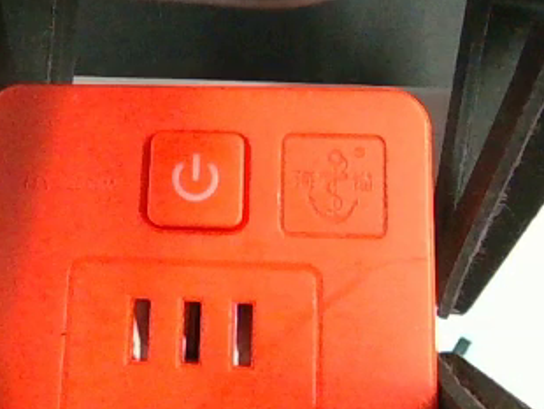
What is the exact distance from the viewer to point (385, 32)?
0.185 metres

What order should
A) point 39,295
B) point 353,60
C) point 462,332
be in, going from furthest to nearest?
1. point 353,60
2. point 462,332
3. point 39,295

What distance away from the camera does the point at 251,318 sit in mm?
87

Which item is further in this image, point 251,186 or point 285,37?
point 285,37

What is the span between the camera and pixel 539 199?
0.113 metres

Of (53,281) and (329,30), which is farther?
(329,30)

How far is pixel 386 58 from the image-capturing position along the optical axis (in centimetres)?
18.4

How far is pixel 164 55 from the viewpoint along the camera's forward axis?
18.4cm

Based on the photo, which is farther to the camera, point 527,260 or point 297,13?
point 297,13

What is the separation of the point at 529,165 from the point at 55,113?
0.070m

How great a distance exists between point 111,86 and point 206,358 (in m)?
0.037

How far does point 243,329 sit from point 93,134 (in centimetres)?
3.1

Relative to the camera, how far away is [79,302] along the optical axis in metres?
0.085

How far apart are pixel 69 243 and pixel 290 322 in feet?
0.096

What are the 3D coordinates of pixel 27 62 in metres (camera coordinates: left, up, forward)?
(0.041, 0.024, 0.111)

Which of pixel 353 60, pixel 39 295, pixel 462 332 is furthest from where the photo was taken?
pixel 353 60

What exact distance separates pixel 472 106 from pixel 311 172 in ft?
0.140

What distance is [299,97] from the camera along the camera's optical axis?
8.9cm

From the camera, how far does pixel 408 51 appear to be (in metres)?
0.184

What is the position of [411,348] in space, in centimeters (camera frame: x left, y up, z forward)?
(-1.6, -1.7, 8.6)

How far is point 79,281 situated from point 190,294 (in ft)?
0.046

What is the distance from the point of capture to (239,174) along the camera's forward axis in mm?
86

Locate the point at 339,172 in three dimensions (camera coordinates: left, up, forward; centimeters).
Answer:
(-0.8, 0.4, 8.8)
